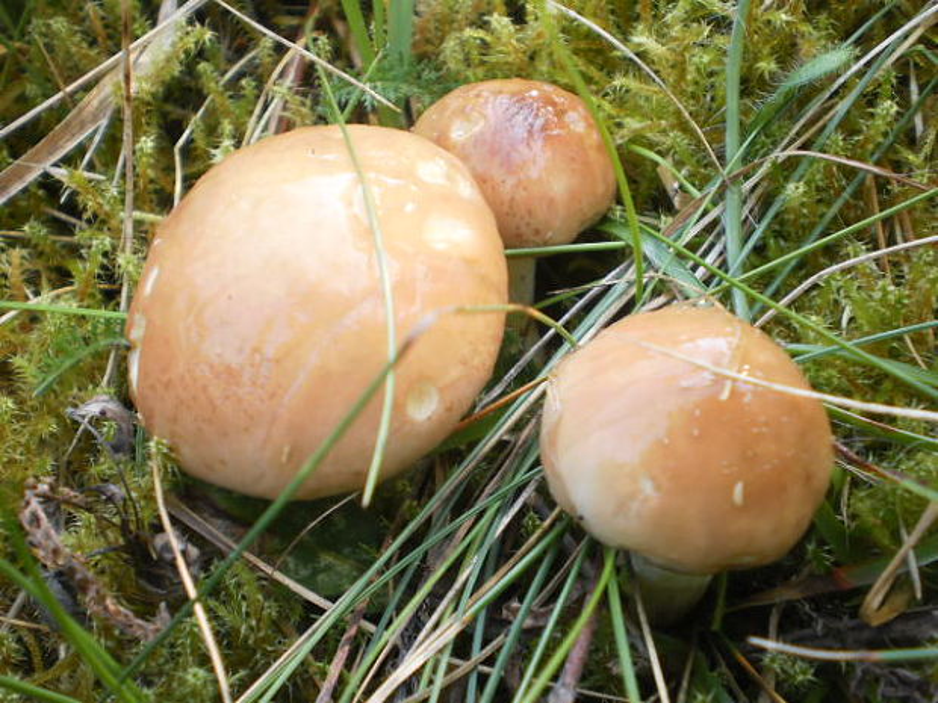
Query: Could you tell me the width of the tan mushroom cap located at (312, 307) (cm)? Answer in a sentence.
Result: It measures about 7.2 cm.
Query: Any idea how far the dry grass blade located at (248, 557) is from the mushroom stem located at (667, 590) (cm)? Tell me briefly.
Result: Approximately 8.3 cm.
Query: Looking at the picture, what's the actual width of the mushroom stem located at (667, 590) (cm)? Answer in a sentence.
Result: That'd be about 1.2 cm.
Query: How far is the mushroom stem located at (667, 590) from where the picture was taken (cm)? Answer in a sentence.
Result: The mushroom stem located at (667, 590) sits about 23.1 cm away.
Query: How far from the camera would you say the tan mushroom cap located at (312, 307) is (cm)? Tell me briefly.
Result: About 21.7 cm from the camera.
